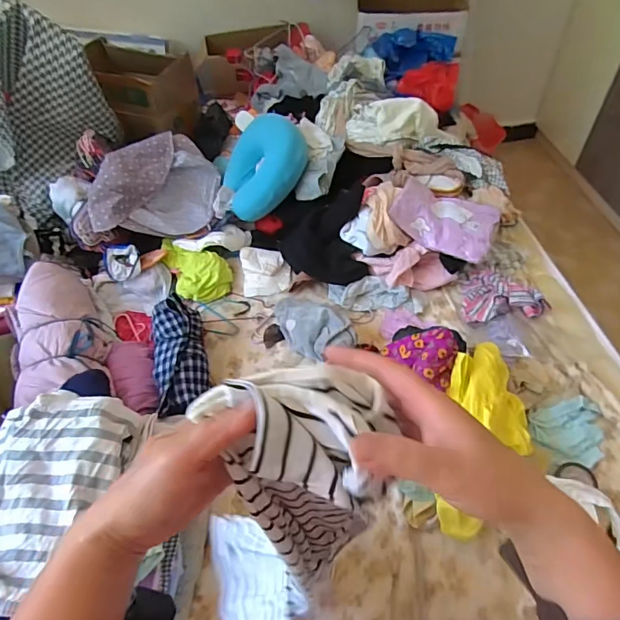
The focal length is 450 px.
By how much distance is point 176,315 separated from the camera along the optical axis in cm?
96.7

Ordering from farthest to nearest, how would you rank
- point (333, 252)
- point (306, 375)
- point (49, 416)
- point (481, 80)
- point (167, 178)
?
point (481, 80), point (167, 178), point (333, 252), point (49, 416), point (306, 375)

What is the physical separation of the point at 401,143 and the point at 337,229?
31.3 centimetres

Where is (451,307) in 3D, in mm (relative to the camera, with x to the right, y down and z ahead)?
(337, -5, 1074)

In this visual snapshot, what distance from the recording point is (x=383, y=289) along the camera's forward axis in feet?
3.603

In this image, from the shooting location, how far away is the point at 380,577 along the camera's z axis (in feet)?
2.419

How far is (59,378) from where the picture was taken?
2.796ft

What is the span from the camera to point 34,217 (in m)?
1.254

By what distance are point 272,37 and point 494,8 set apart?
3.824ft

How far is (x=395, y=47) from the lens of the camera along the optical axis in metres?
1.398

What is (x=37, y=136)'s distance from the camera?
47.49 inches

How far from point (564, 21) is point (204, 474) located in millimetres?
2320

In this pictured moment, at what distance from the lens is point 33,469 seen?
2.034 feet

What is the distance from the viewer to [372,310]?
110.5 cm

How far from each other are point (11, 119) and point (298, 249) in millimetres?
789

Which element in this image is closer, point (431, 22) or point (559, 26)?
point (431, 22)

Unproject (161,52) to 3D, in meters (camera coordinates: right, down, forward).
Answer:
(-0.498, -0.867, 1.520)

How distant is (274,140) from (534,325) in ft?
2.513

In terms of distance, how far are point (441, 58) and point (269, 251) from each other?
85.3 centimetres

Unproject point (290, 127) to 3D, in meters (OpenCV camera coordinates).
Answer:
(-0.049, -0.453, 1.123)

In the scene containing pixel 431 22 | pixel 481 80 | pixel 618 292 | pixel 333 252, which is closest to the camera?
pixel 333 252

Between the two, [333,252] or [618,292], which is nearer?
[333,252]

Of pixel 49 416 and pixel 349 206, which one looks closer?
pixel 49 416
